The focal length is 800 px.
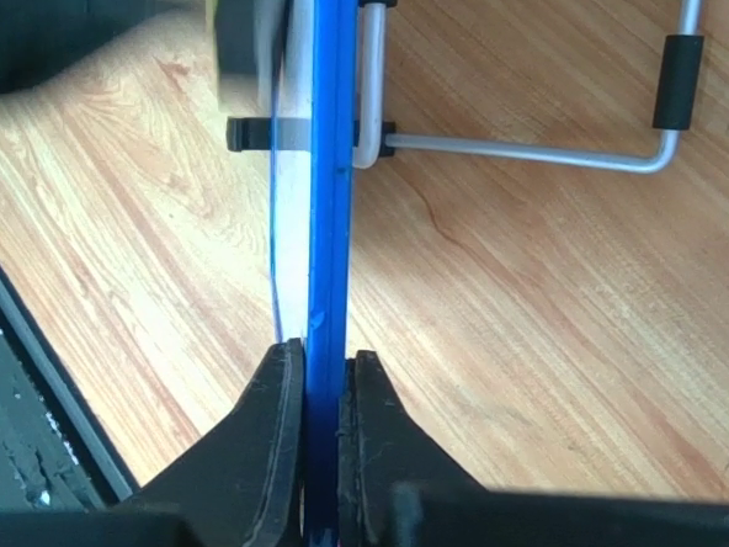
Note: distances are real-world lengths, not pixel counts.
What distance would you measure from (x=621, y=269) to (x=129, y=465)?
0.307 metres

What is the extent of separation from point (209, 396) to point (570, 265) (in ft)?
0.665

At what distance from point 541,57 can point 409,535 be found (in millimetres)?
250

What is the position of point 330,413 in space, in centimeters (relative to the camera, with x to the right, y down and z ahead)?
(-0.5, 2.0, 11.2)

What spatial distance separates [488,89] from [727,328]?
10.9 centimetres

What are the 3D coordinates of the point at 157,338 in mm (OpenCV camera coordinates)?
(-109, 34, 413)

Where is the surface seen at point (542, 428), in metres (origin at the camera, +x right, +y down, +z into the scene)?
(0.063, 0.055, 0.285)

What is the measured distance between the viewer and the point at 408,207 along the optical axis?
1.002ft

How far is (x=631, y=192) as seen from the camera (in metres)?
0.254

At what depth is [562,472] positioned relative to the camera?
283 mm

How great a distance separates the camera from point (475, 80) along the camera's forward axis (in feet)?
0.917

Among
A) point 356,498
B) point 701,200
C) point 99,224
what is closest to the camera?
point 356,498

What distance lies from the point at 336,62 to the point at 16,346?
46.5cm

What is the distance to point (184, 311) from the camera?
1.302 feet

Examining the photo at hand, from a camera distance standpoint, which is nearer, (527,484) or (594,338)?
(594,338)

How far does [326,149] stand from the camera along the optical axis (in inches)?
4.23

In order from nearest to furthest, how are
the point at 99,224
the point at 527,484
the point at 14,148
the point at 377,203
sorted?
the point at 527,484 → the point at 377,203 → the point at 99,224 → the point at 14,148

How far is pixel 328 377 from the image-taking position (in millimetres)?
115

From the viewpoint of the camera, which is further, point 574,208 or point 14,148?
point 14,148

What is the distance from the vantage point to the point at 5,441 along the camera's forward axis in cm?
52.7

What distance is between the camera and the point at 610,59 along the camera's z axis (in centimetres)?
25.1

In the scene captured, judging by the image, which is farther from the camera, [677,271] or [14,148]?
[14,148]

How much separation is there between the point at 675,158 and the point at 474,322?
9.1 centimetres
